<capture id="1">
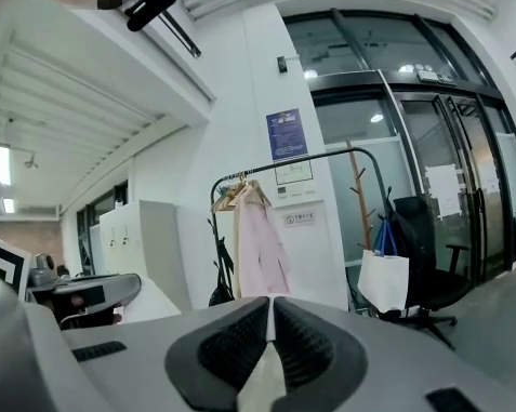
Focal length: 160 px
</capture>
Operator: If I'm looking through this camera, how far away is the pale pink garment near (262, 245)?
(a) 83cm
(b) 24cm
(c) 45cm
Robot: a
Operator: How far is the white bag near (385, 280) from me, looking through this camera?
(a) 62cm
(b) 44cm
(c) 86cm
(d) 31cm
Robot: a
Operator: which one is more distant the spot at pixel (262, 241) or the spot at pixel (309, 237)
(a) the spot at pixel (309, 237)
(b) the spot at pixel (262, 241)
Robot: a
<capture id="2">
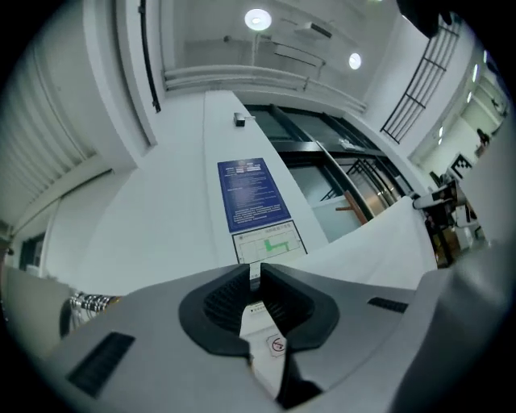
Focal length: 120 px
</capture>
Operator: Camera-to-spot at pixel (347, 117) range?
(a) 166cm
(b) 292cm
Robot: b
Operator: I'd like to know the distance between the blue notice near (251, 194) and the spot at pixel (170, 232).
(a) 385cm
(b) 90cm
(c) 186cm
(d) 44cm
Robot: d
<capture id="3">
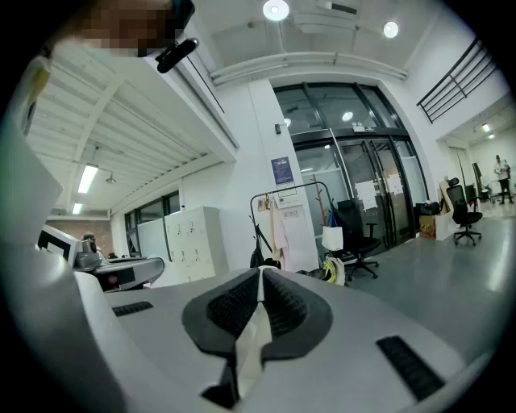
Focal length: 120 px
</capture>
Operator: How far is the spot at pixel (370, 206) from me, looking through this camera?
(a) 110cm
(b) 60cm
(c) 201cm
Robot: c
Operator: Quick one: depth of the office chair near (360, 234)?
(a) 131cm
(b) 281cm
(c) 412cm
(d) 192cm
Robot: d
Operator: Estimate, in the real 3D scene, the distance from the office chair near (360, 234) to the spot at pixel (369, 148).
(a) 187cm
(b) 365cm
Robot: a
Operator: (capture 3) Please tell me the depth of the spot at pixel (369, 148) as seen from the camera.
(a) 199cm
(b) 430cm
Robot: a
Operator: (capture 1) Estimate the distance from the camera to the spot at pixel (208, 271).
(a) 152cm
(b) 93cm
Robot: a
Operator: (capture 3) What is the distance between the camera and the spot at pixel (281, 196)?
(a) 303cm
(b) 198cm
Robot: b
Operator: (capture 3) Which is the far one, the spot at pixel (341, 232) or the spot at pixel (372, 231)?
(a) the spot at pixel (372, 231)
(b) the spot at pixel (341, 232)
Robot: a
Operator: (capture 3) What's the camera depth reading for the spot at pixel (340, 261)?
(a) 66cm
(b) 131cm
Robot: b
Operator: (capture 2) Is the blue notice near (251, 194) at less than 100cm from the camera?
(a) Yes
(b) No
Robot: a
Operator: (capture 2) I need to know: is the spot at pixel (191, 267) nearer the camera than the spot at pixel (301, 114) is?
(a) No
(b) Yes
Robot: b
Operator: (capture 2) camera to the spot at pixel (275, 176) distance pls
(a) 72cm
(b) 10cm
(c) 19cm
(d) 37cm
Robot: a
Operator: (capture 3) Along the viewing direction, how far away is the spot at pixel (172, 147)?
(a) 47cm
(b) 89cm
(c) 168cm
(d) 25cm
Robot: c
